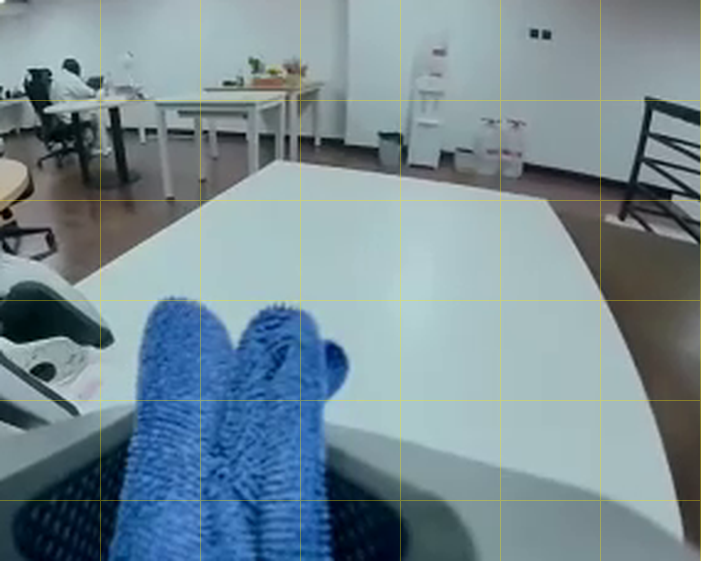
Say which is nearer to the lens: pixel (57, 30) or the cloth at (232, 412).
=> cloth at (232, 412)
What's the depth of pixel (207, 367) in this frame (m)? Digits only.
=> 0.08
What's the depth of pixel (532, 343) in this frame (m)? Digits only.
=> 0.39
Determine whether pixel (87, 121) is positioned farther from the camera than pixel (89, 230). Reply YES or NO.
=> YES.
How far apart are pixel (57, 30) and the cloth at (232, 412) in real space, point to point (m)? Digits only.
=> 6.29
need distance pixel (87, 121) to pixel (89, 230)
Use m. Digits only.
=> 1.91
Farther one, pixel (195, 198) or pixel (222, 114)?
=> pixel (195, 198)
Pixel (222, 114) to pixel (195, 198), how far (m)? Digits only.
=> 0.71
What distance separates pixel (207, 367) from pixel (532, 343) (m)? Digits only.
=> 0.38
